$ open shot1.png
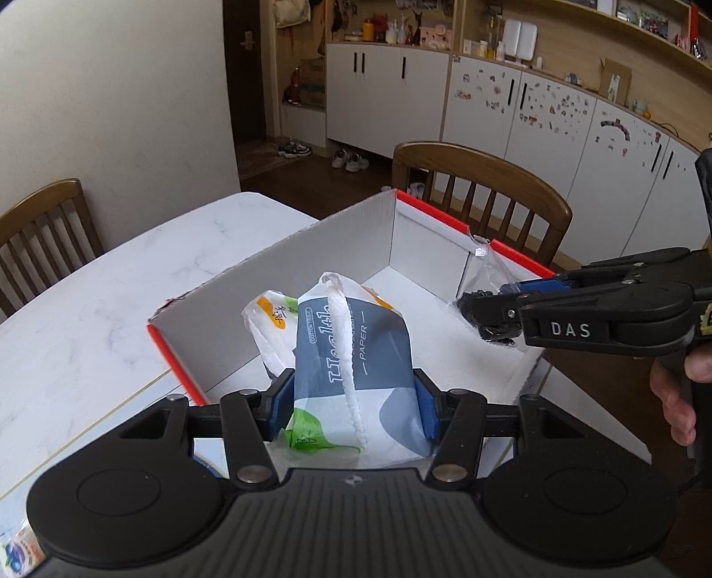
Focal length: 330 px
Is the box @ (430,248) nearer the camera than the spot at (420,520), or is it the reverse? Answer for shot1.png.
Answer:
the spot at (420,520)
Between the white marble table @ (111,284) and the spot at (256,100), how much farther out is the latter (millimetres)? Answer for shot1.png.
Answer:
2211 mm
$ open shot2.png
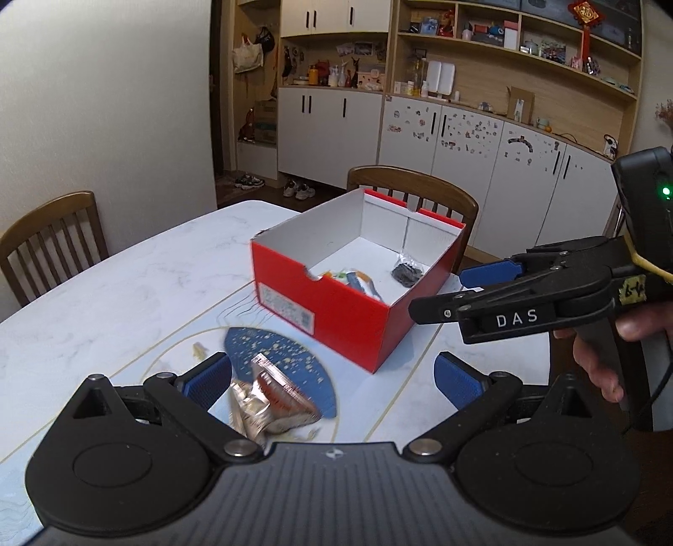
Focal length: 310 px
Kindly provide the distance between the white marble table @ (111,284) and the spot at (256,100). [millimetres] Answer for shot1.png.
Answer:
2892 mm
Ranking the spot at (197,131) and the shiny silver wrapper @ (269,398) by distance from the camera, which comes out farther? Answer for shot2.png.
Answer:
the spot at (197,131)
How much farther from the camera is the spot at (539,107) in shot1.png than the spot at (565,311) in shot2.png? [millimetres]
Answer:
1166 mm
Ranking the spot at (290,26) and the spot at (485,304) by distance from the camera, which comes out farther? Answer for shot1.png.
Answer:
the spot at (290,26)
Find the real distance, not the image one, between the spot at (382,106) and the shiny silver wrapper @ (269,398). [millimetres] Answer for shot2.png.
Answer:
2133 mm
